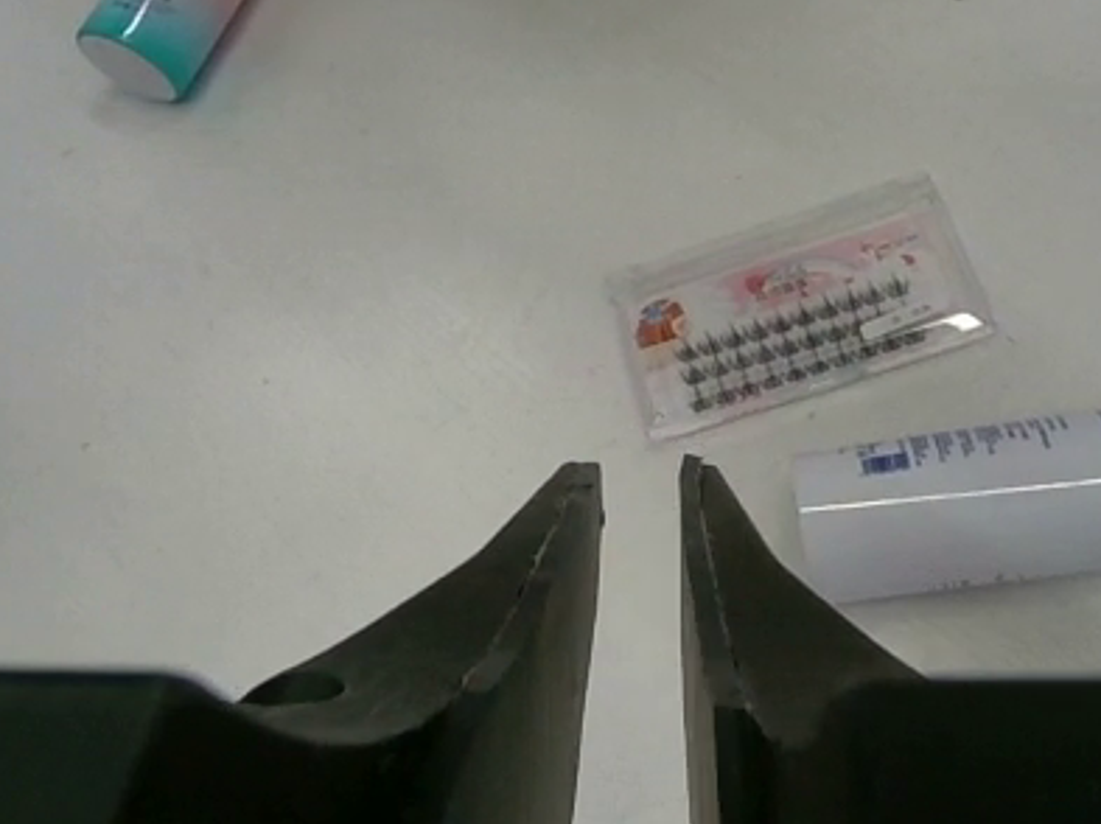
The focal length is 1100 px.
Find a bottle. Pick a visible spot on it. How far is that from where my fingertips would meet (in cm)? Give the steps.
Where the fingertips would meet: pixel (637, 492), depth ≈ 14.9 cm
Bottle: pixel (1063, 494), depth ≈ 28.9 cm
Ahead = object depth - fingertip depth = 28.9 - 14.9 = 14.0 cm
Right of the fingertips ≈ 10.6 cm
Down from the fingertips ≈ 1.6 cm
Distance = √(ahead² + right² + down²) = √(14.0² + 10.6² + 1.6²) = 17.6 cm
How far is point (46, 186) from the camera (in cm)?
46.3
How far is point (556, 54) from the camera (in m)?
0.441
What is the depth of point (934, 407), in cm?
34.9
